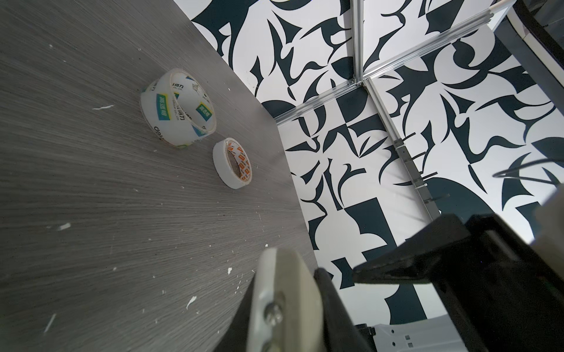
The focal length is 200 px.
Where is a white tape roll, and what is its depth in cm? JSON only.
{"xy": [177, 108], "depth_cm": 23.7}
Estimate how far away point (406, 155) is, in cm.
75.2
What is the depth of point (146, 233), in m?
0.20
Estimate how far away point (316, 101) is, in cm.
92.7
